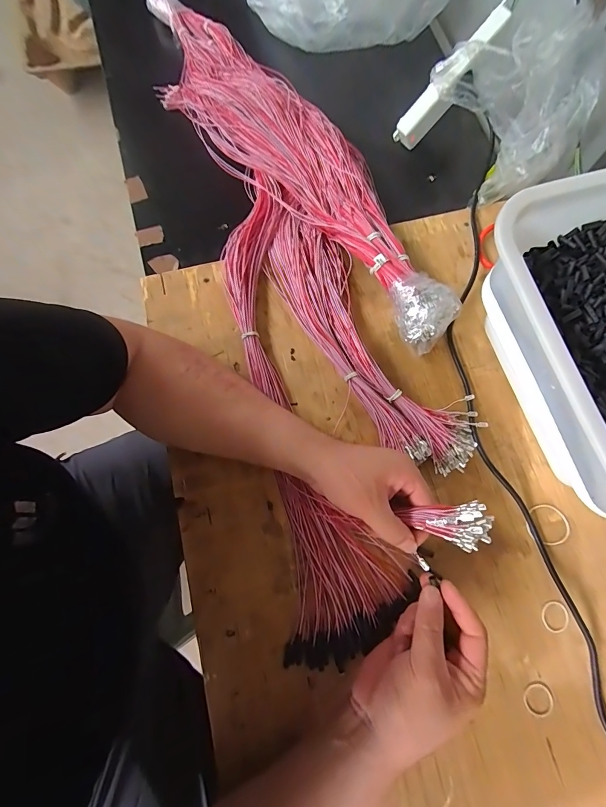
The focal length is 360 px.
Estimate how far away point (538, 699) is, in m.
0.355
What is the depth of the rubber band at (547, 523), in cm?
40.4
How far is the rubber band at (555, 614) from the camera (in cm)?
37.7
